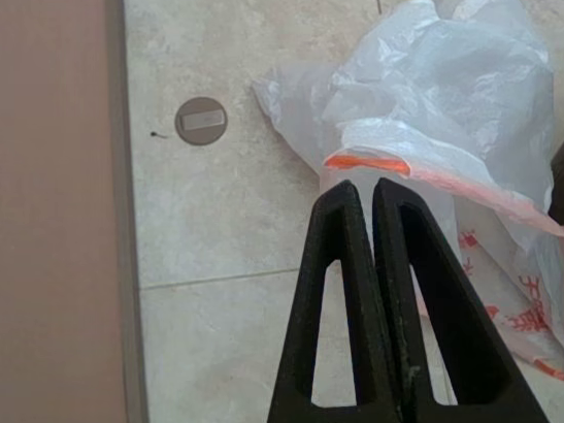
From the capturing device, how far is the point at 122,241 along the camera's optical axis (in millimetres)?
633

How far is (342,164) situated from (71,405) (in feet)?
0.87

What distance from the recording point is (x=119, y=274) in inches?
24.23

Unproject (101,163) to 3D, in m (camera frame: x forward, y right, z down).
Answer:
(0.622, -0.164, -0.043)

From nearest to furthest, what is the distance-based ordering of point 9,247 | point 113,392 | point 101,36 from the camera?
point 9,247
point 113,392
point 101,36

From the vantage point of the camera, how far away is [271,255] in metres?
0.69

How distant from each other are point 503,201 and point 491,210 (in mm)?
18

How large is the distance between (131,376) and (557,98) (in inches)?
21.33

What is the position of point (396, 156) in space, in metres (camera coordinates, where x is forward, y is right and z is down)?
(0.418, 0.071, -0.034)

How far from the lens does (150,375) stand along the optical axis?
0.65 meters

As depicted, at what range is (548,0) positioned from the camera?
79.0 cm

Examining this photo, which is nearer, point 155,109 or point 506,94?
point 506,94

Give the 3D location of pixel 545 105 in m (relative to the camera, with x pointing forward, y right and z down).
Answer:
(0.539, 0.215, -0.086)

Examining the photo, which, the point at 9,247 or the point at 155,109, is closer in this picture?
the point at 9,247

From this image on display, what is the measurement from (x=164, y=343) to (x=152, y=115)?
9.76 inches

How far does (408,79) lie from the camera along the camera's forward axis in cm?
47.3

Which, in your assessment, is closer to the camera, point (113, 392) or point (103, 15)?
point (113, 392)

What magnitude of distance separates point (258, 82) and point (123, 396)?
354 millimetres

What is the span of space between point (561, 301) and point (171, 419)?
379 millimetres

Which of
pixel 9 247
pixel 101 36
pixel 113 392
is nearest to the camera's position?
pixel 9 247

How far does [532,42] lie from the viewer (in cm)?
54.3

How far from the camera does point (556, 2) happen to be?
2.588 feet

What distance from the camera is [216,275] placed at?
26.73 inches
